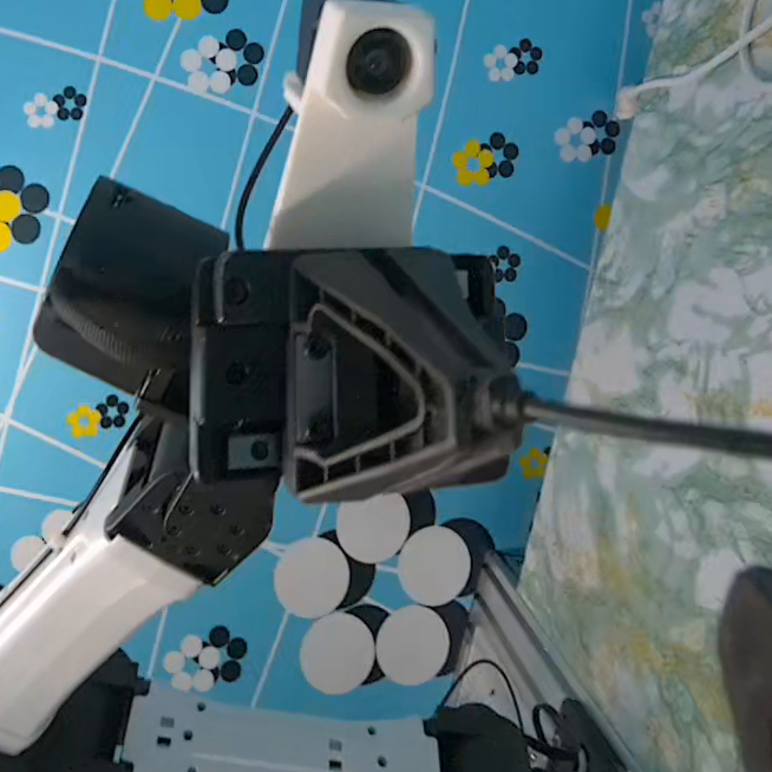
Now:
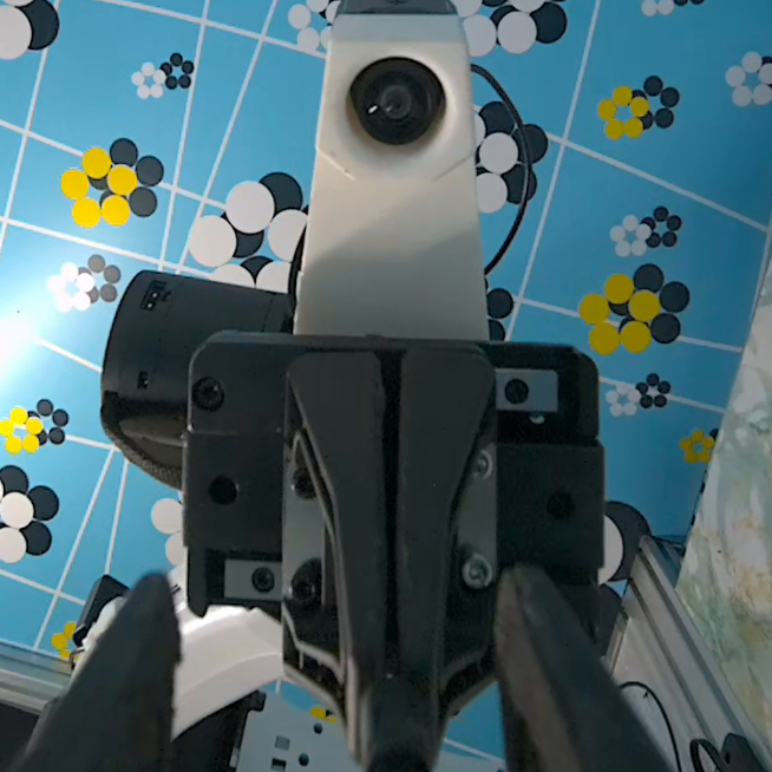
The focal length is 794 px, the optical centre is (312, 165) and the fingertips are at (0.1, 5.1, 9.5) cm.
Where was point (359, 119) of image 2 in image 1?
[350, 75]
